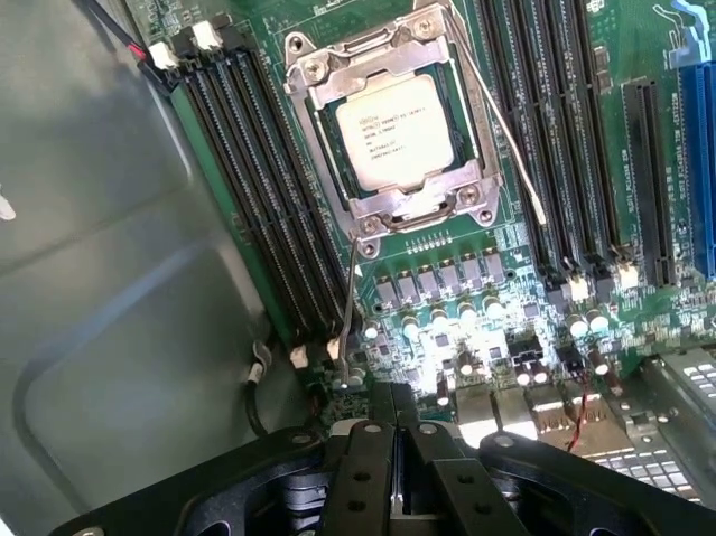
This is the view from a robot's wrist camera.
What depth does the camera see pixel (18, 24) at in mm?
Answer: 134
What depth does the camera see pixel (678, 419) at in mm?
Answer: 199
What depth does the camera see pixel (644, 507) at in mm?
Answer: 75
